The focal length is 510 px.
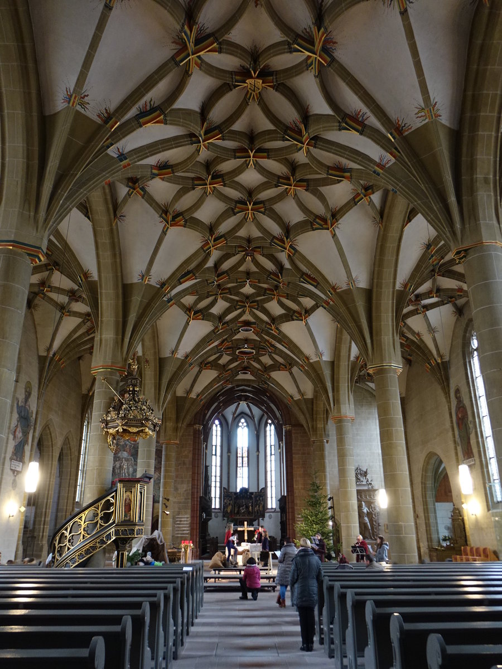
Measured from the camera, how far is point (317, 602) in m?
6.80

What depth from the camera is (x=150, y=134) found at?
11.2 m

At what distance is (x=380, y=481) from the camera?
25016mm

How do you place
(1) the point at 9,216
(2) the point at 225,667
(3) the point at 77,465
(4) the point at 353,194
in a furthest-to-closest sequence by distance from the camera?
(3) the point at 77,465
(4) the point at 353,194
(1) the point at 9,216
(2) the point at 225,667

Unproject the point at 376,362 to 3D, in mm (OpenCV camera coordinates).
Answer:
(3448, 760, 13992)

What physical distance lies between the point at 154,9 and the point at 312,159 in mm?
5016

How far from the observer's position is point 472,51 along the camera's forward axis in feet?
28.7

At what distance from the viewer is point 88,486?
12.8 metres

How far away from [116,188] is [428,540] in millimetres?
19190

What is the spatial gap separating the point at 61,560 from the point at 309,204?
1089 centimetres

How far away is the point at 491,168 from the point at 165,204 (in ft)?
27.8

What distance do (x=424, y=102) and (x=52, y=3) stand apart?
6552 mm

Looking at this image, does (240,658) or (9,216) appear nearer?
(240,658)

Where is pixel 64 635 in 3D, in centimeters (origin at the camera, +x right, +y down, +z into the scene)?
(-97, 157, 266)

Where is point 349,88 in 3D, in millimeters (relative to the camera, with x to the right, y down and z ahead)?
(1902, -4759, 9820)

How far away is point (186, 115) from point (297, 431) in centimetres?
2161

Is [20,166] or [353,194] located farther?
[353,194]

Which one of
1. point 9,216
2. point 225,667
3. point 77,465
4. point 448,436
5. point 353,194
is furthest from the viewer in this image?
point 77,465

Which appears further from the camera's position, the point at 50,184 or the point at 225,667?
the point at 50,184

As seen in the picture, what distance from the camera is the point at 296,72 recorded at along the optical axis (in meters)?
10.5

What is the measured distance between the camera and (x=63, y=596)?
430cm

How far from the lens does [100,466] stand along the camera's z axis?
12984 millimetres

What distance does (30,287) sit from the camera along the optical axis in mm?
17141
